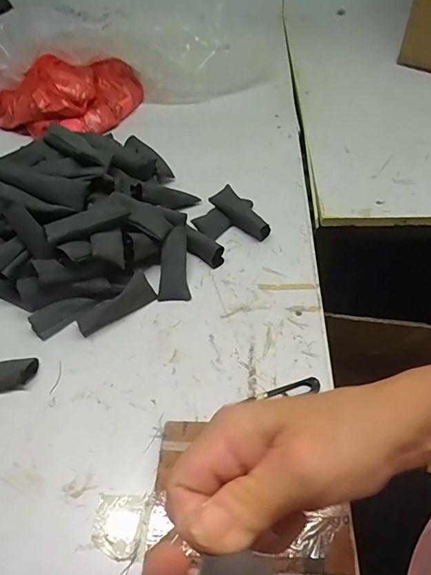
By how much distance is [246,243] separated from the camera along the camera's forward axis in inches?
24.18

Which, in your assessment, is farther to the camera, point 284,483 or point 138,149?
point 138,149

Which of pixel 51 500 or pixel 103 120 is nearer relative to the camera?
pixel 51 500

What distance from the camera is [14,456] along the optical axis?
1.419 ft

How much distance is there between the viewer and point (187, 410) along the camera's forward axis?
1.478ft

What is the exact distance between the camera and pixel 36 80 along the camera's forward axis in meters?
0.818

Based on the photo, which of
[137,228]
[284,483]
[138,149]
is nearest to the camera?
[284,483]

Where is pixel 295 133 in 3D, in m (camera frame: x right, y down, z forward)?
(0.152, -0.289, 0.798)

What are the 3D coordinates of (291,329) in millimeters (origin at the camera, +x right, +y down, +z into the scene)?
(94, 52, 514)

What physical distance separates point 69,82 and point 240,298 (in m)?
0.564

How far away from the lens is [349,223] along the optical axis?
2.124 feet

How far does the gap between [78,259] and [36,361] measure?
0.422 feet

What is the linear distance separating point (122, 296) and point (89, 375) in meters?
0.108

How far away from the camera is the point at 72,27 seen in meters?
0.798

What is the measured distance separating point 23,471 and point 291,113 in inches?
30.15

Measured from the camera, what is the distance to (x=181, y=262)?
0.574 m

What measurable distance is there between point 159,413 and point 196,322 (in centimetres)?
12.4

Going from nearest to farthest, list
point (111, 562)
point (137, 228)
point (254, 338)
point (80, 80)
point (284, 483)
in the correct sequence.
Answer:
point (284, 483) < point (111, 562) < point (254, 338) < point (137, 228) < point (80, 80)

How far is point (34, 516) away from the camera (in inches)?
15.35

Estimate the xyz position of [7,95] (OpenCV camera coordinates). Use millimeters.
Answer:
(-414, -382, 872)

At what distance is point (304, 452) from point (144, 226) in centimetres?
44.8

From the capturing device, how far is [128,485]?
1.327 ft

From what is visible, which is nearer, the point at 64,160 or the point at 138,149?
the point at 64,160
